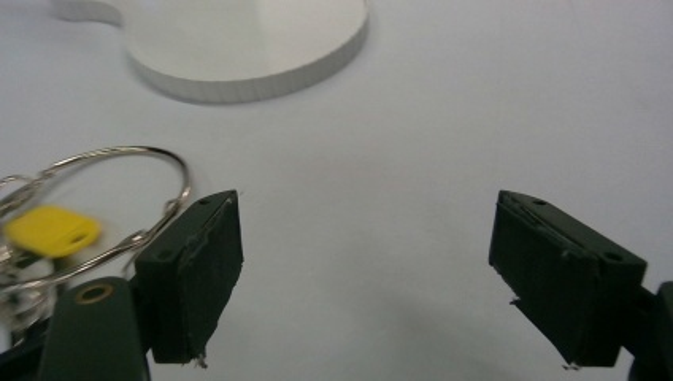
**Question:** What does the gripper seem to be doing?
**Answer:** Hovering open, holding nothing

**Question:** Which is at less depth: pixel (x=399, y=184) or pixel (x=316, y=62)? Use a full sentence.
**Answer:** Of pixel (x=399, y=184) and pixel (x=316, y=62), the lower depth value goes to pixel (x=399, y=184).

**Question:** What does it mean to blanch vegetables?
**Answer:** Boil briefly, then cool in ice water

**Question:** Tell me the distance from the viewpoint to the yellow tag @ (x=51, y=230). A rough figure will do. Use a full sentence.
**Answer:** The distance between the lens and the yellow tag @ (x=51, y=230) is 0.15 metres.

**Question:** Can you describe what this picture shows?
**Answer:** Two dark gripper fingers are open above a plain pale surface, with a wire ring holding a yellow tag on the left and a flat white piece with a curved edge at the top.

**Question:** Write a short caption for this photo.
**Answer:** An open gripper over a pale surface beside a metal ring and a flat white piece.

